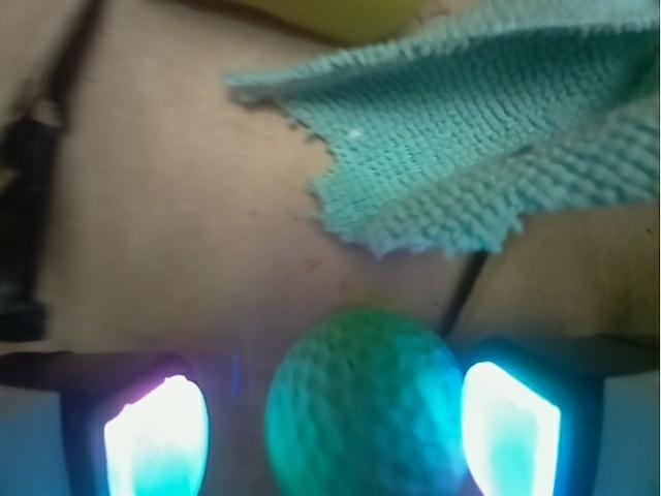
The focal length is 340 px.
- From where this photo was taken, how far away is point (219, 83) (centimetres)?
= 7.9
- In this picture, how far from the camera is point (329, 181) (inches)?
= 3.2
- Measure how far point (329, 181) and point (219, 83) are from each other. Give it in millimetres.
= 35
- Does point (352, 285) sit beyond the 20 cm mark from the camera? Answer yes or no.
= No
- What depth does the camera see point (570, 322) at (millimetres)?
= 80
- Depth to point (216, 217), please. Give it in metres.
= 0.082
